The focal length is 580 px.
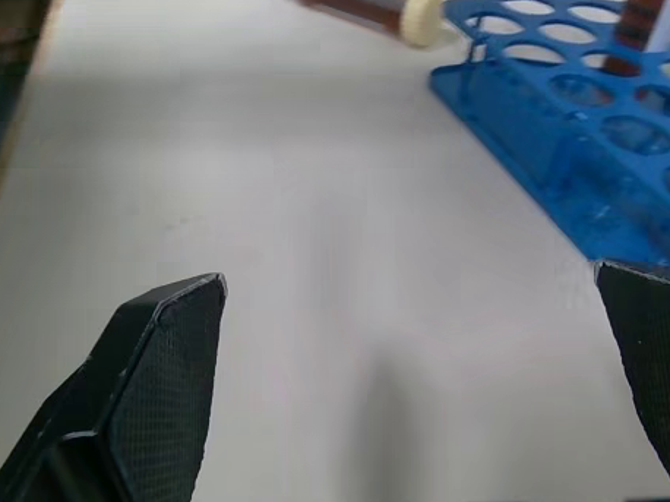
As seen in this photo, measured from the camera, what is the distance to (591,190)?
23.8 centimetres

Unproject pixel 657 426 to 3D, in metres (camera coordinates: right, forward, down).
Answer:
(0.047, 0.081, 0.026)

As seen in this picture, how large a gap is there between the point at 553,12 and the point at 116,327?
0.312m

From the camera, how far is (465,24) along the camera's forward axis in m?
0.292

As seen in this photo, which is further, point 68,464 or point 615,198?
point 615,198

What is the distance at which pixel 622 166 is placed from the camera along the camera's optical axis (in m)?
0.214

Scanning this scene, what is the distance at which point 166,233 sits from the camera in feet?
0.740

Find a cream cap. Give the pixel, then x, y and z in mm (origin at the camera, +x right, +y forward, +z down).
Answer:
[422, 16], at (52, 345, -138)

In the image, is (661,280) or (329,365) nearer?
(661,280)

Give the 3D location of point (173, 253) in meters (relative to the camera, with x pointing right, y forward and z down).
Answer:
(-0.060, 0.217, 0.001)

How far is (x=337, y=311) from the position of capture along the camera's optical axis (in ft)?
0.654

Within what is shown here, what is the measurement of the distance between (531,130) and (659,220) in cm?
7.4

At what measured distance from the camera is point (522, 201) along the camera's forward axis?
25.7 centimetres

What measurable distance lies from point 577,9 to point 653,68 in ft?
0.405

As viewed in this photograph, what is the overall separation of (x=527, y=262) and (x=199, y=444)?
0.564ft

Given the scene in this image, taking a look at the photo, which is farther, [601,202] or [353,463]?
[601,202]

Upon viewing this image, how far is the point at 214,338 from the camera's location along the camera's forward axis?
99 millimetres

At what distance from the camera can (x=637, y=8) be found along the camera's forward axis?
0.273 metres
